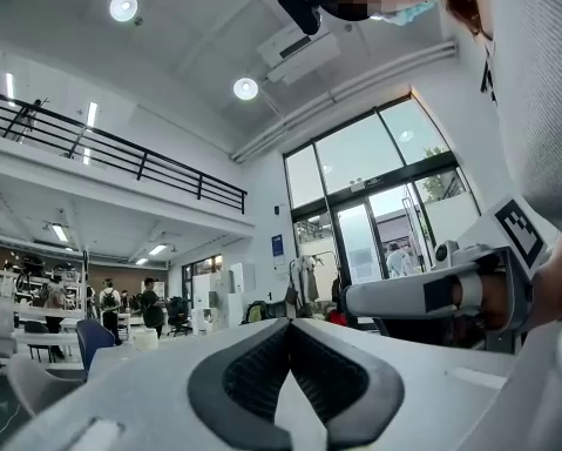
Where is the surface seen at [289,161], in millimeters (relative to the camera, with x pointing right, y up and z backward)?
(216, 1730, -4631)

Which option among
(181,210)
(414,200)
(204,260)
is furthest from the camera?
(204,260)

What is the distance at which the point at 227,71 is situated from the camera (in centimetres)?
335.6

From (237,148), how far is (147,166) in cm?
280.8

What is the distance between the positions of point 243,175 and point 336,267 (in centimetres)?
376.4

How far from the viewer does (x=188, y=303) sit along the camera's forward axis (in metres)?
5.77

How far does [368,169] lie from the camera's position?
10.731ft

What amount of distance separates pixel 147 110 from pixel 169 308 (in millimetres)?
5717

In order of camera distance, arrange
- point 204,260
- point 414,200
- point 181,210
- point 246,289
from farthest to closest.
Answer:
point 204,260
point 246,289
point 181,210
point 414,200

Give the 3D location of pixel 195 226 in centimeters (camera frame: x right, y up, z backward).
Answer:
(-172.8, -0.4, -338.9)

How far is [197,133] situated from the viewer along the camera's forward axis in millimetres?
4039

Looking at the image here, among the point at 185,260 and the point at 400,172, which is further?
the point at 185,260

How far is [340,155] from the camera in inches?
147.00

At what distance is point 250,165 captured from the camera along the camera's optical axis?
17.033 ft

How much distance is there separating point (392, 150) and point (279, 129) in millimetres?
2760

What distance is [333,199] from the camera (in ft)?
11.66

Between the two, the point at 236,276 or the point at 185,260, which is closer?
the point at 236,276

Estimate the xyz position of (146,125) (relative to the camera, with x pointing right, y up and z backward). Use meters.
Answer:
(-2.931, 2.195, -3.049)

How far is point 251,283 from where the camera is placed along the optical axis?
3991mm

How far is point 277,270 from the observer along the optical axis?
3.82 m

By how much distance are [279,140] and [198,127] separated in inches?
85.76

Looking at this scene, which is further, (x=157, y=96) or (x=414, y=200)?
(x=157, y=96)

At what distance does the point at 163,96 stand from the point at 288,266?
4.93 meters
